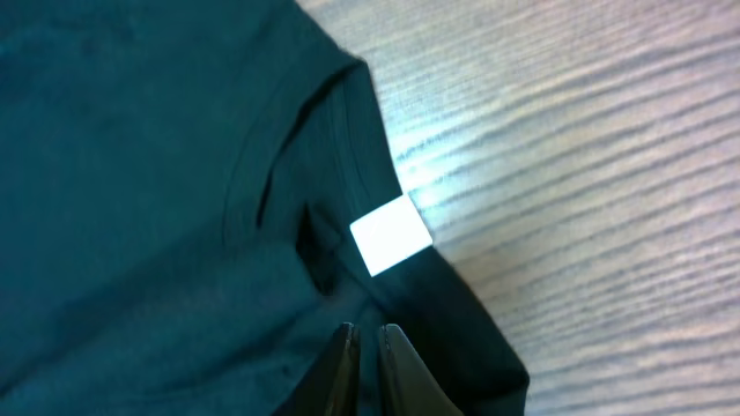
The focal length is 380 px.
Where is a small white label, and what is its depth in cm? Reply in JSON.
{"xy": [391, 236], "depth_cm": 18.9}
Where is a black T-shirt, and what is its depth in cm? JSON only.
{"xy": [197, 166], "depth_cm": 21.2}
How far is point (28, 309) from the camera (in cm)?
21.9
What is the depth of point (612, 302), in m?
0.17
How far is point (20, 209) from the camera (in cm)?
22.6
